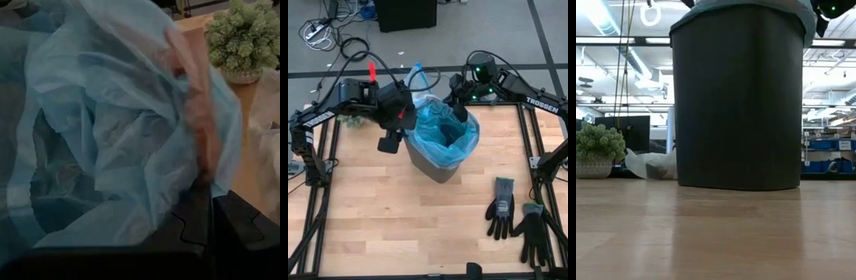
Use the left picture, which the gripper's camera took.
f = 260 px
what is distance of the small potted green plant seen at (247, 28) to the camera
A rough figure will do. Measured from the camera, the small potted green plant seen at (247, 28) is 40 cm away.
distance from camera to point (260, 143)? A rough figure will do. Point (260, 143) lies at roughly 34 cm from the camera.
how far between point (209, 200) and the small potted green plant seen at (247, 28)
A rough figure will do. The 3D distance between point (209, 200) and the small potted green plant seen at (247, 28) comes to 40 cm.
closest to cam between point (141, 72) and point (178, 207)? Between point (141, 72) and point (178, 207), the one closer to the camera is point (178, 207).
Work out how far point (262, 182) is from the camera's viewpoint. A rough figure will do. The depth of point (262, 182) is 34 cm.
